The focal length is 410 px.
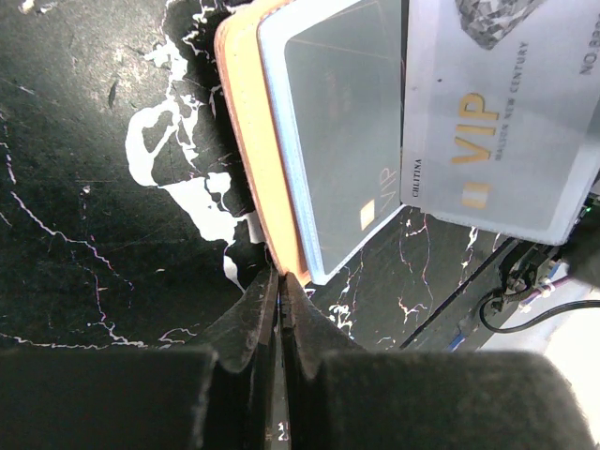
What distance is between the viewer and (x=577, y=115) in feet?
0.406

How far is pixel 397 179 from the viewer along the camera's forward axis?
16.2 cm

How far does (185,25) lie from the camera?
3.62 inches

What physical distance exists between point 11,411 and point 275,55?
8.4cm

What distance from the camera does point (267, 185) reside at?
0.113 meters

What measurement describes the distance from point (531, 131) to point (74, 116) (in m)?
0.131

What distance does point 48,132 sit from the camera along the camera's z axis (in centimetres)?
8.4

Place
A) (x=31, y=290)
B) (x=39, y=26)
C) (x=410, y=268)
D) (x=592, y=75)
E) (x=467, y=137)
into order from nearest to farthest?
(x=39, y=26) < (x=31, y=290) < (x=592, y=75) < (x=467, y=137) < (x=410, y=268)

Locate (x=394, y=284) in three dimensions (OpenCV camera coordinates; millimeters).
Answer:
(50, 32, 219)

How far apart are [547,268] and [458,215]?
0.905 ft

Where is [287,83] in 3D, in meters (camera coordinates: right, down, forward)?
(-0.003, -0.034, 0.099)

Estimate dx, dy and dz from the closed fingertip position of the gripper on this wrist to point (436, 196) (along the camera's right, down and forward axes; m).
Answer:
(0.063, -0.031, 0.015)

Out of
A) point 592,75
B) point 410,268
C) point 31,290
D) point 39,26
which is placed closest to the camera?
point 39,26

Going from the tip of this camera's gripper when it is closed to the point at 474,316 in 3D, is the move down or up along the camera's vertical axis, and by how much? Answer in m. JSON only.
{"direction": "down", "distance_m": 0.058}

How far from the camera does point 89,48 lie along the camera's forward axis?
0.082 meters

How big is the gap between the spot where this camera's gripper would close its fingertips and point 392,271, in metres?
0.084

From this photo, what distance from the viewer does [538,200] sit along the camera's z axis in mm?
144

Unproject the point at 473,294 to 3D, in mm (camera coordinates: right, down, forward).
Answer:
(135, 54, 320)

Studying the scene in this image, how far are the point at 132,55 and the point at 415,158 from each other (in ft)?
0.352

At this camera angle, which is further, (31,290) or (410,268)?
(410,268)

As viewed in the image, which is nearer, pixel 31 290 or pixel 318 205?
pixel 31 290

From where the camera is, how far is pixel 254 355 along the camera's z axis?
0.074 meters

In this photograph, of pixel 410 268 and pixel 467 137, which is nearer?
pixel 467 137

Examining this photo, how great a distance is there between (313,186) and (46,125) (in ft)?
0.232

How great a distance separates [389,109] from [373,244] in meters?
0.069

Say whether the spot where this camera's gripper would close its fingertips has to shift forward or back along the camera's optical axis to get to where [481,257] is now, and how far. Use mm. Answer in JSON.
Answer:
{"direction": "forward", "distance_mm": 138}

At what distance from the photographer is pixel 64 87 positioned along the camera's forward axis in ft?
0.268
